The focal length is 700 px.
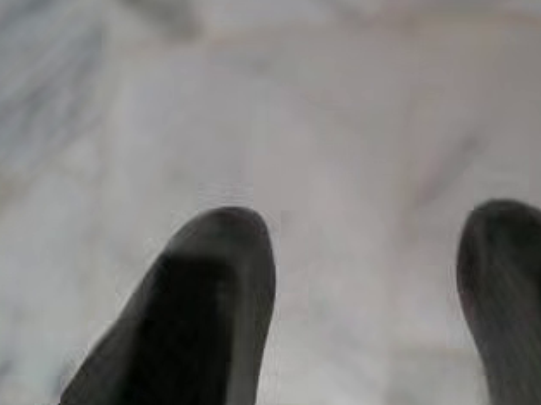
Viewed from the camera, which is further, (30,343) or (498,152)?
(30,343)

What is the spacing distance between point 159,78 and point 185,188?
128mm

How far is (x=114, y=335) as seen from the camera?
7.2 cm

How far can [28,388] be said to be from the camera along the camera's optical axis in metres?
0.803

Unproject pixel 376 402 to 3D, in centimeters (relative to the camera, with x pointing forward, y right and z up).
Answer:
(68.2, 10.3, -19.3)

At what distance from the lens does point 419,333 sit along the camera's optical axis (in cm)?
67.3

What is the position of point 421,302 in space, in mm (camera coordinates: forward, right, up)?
(674, 146, -96)

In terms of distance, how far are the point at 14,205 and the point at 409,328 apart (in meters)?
0.462

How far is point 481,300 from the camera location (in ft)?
0.307

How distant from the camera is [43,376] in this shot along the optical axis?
2.619ft

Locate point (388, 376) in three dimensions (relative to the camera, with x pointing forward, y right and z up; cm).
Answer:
(68.0, 11.5, -16.8)

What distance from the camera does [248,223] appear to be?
9.2cm

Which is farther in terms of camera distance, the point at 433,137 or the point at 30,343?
the point at 30,343

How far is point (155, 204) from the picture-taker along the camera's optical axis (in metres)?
0.767

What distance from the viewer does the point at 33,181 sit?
81.3 centimetres

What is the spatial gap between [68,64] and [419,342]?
0.492 m

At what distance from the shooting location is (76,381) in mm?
72

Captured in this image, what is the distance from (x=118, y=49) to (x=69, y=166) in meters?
0.142

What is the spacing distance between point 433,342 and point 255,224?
61.1 cm

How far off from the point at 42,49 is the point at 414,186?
1.487 feet
